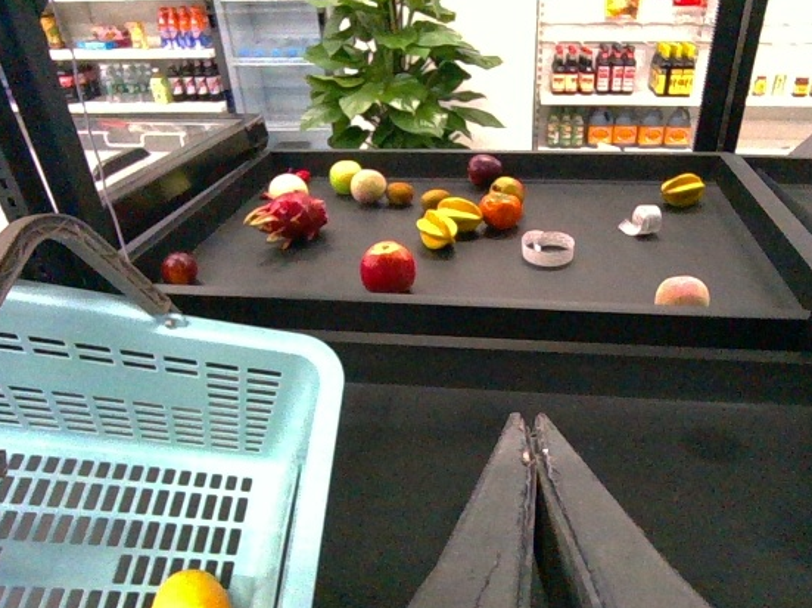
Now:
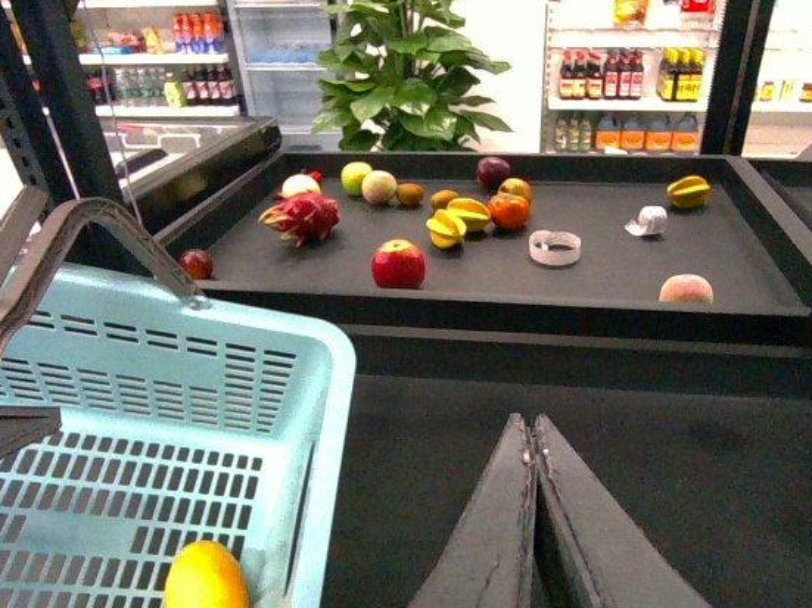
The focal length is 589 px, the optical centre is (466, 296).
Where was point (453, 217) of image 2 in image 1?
[443, 217]
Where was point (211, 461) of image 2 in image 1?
[198, 483]
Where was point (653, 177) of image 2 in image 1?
[647, 174]
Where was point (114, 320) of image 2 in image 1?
[85, 341]
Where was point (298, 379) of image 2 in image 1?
[284, 397]
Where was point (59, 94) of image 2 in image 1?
[30, 96]
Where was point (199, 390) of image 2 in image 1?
[182, 411]
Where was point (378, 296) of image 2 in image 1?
[367, 301]
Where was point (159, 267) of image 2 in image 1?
[129, 285]
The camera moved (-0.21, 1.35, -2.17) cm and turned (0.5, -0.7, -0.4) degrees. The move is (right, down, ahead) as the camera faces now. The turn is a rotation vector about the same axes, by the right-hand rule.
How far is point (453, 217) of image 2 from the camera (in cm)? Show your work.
Same point in image 1: (443, 217)
Lens distortion: small
Without the rotation = (443, 217) rotated by (-0.5, 0.7, 0.4) degrees = (451, 222)
Shift in y = 222 - 217 = 5 px, too small to triangulate
Depth ~ 114.5 cm
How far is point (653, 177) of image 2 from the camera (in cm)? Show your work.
Same point in image 1: (647, 174)
Lens distortion: small
Without the rotation = (647, 174) rotated by (-0.5, 0.7, 0.4) degrees = (655, 180)
Shift in y = 180 - 177 = 3 px, too small to triangulate
Depth ~ 142.0 cm
